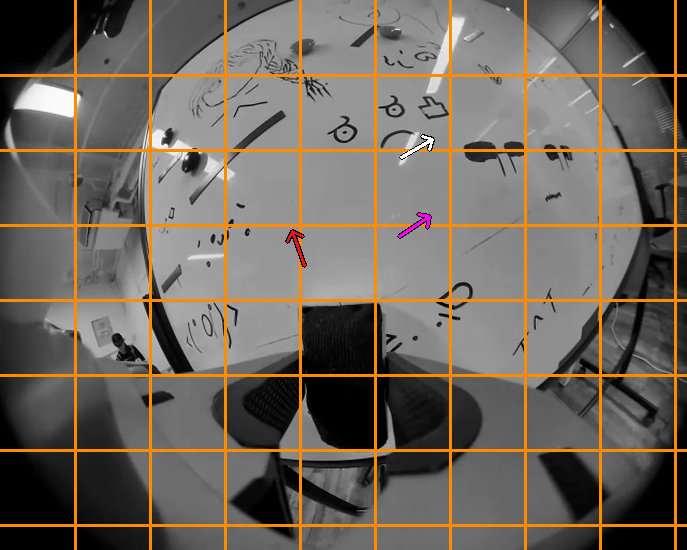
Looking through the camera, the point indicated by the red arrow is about 114 mm away.
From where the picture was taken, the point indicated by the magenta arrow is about 100 mm away.
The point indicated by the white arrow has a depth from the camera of 93 mm.
